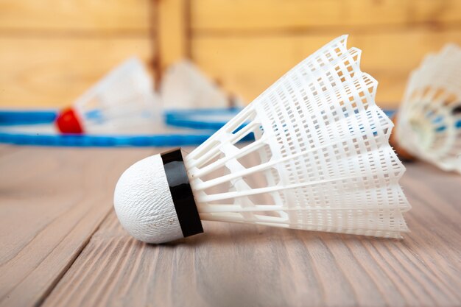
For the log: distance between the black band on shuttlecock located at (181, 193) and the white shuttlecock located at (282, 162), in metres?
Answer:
0.032 metres
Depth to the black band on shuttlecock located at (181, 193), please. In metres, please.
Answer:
0.253 metres
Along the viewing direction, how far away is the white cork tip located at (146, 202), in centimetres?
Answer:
25.3 centimetres
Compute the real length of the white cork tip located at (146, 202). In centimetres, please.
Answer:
2.6 centimetres
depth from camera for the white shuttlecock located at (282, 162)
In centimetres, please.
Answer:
25.1 centimetres
